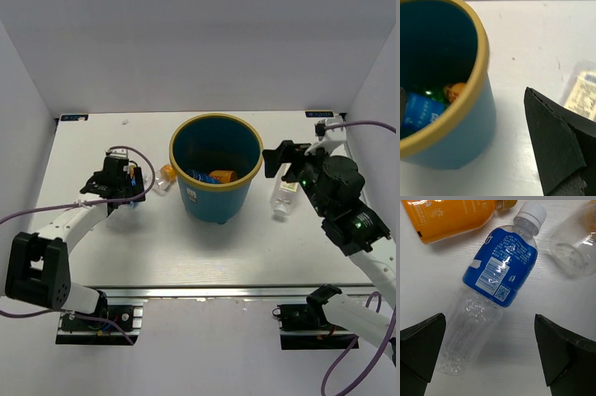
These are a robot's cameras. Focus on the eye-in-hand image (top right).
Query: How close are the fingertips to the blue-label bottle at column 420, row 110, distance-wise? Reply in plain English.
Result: The blue-label bottle at column 420, row 110 is 9.8 inches away.
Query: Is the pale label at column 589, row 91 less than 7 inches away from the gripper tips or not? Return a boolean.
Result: false
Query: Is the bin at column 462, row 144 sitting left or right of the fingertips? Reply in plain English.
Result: Confirmed: left.
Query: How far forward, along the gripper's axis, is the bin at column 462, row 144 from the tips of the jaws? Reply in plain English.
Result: 1.5 inches forward.
